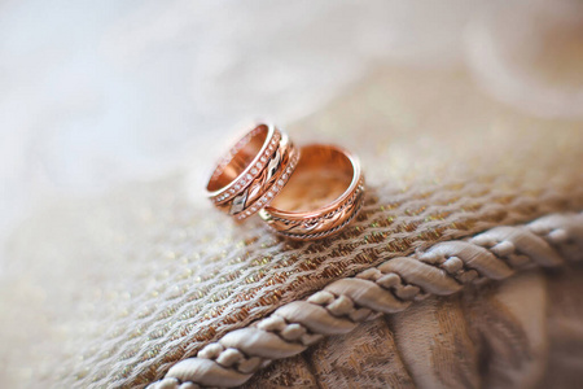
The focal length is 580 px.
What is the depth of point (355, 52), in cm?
16.0
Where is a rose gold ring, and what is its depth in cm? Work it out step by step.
Position in the image: (318, 195)
Edge pixels: (280, 234), (355, 157)
Size in the image = √((355 - 280)² + (234 - 157)²) = 107 px
Physical size ≈ 2.1 cm
Distance from the camera = focal length · physical size / size in the image = 580 · 2.1 / 107 = 11.4 cm
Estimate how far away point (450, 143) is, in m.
0.122
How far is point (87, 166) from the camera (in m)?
0.151
